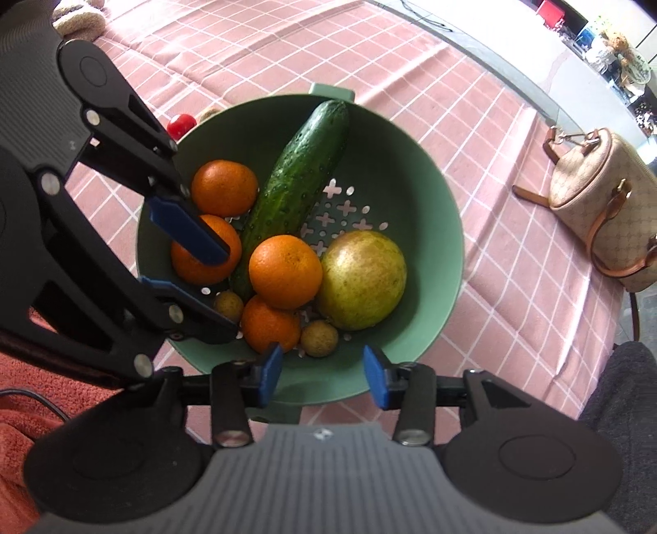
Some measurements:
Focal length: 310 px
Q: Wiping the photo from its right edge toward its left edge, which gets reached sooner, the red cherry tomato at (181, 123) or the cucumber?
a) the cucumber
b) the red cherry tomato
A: a
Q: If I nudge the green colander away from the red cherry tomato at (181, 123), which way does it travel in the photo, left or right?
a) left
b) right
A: b
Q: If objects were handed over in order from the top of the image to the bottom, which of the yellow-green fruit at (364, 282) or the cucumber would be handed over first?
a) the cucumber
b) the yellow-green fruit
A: a
